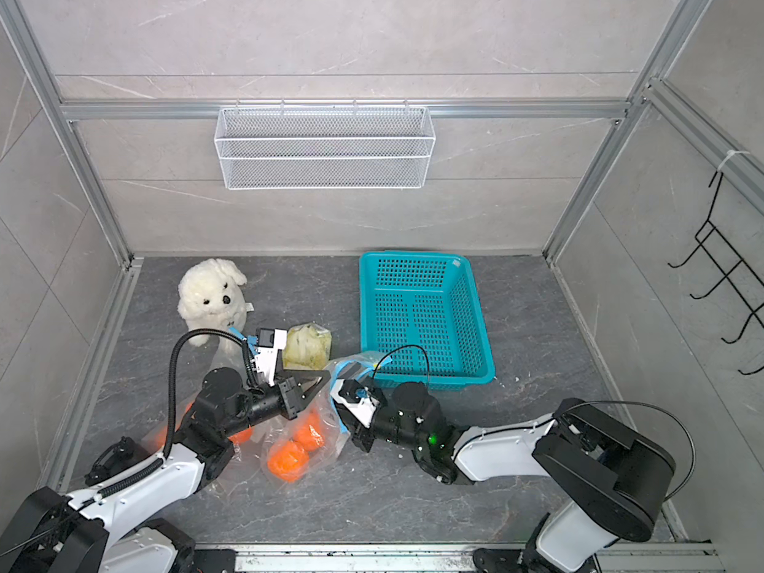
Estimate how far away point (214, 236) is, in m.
1.222
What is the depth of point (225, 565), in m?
0.757
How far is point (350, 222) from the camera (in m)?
1.193
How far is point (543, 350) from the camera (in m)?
1.041
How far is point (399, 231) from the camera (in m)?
1.218
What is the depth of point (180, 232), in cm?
120.9
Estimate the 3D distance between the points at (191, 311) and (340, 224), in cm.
48.3
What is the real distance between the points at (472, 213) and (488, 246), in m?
0.145
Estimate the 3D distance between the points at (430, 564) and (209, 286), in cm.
64.3
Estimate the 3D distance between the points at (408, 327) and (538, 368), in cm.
29.9
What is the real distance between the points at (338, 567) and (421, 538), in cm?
15.3
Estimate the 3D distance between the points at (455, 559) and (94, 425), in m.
0.741
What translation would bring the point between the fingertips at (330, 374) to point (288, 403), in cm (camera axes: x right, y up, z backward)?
-6.5, -2.9, 8.0
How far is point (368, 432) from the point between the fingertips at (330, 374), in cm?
11.9
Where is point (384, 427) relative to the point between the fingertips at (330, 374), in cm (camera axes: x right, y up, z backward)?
9.1, -8.7, 0.9
